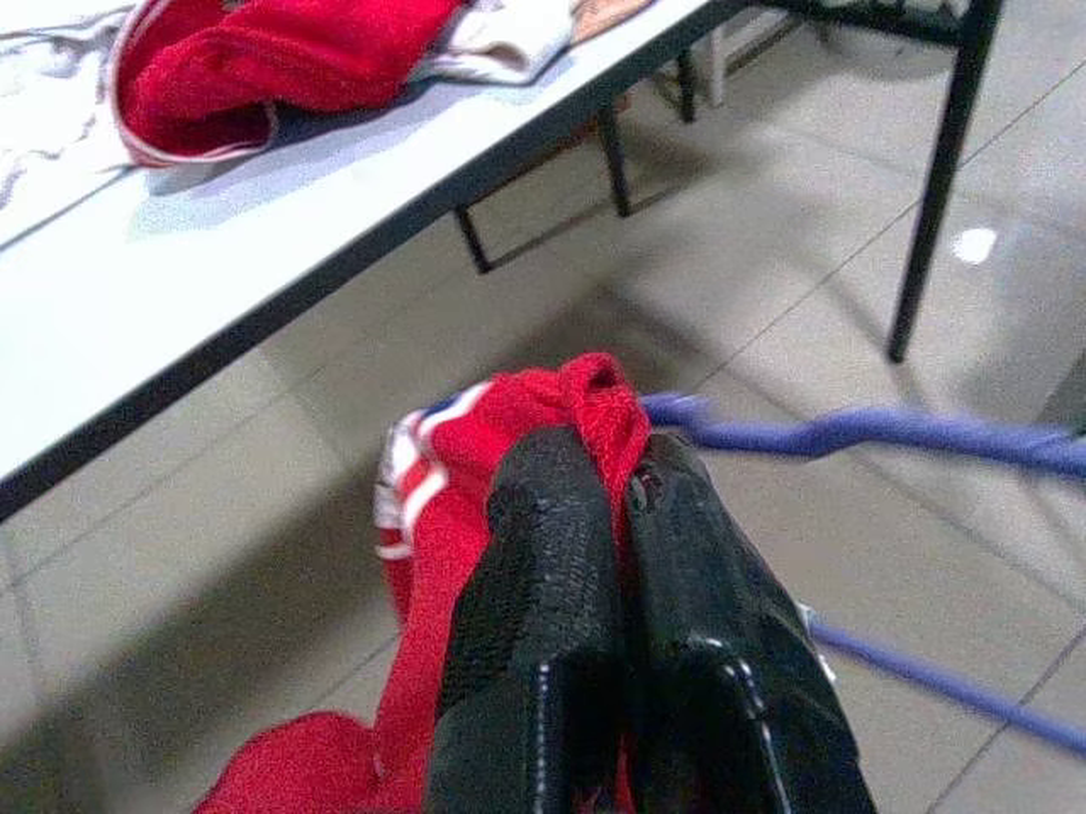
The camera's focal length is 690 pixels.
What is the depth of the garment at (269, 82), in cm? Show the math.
Real size ≈ 13.6 cm
Opposite edges: (112, 82), (403, 82)
Size in pixels = 403 - 112 = 291 px
Depth = focal length × real size / size in pixels = 690 × 13.6 / 291 = 32.2 cm
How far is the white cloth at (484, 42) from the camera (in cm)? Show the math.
Real size ≈ 6.4 cm
Opposite edges: (438, 42), (569, 42)
Size in pixels = 569 - 438 = 131 px
Depth = focal length × real size / size in pixels = 690 × 6.4 / 131 = 33.7 cm
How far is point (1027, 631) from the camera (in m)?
0.812
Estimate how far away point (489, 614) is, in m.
0.062
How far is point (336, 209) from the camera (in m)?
0.288
